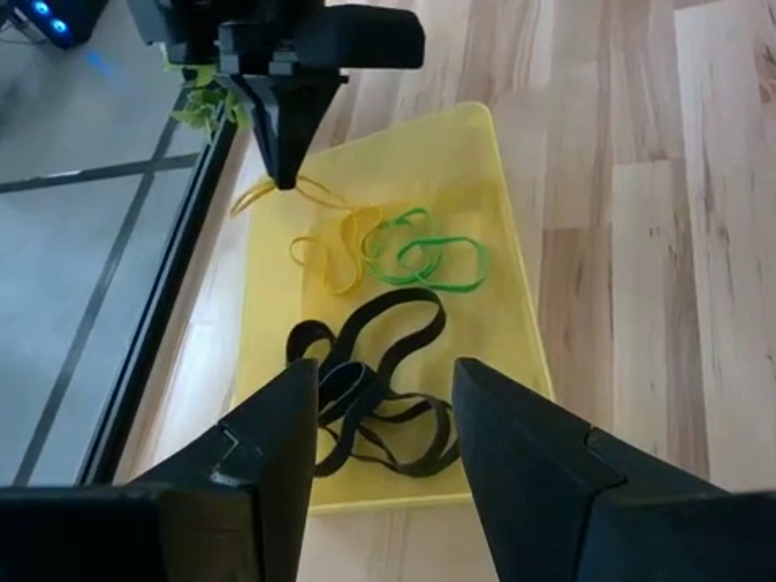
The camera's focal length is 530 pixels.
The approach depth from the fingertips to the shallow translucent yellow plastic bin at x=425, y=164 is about 315 millimeters.
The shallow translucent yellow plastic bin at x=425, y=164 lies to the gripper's right.
